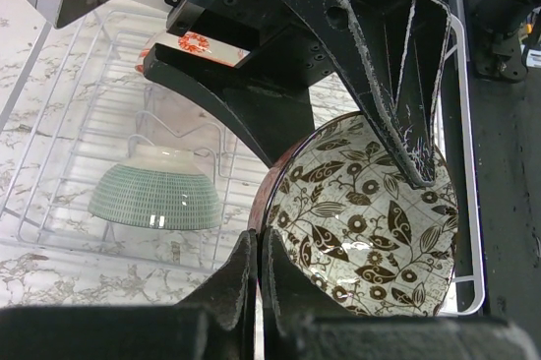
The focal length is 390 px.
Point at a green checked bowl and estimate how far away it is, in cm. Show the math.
Position in the image: (155, 190)
Edge pixels: (100, 182), (216, 193)
Apparent size = √((216 - 100)² + (193 - 182)²) = 117 px
Actual size ≈ 9.2 cm
Distance = focal length × actual size / apparent size = 390 × 9.2 / 117 = 30.7 cm
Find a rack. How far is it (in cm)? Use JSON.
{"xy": [33, 182], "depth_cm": 40.9}
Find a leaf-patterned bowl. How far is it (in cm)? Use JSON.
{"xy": [370, 238], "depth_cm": 21.5}
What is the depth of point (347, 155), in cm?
19.9
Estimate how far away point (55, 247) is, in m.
0.382
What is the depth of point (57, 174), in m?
0.414
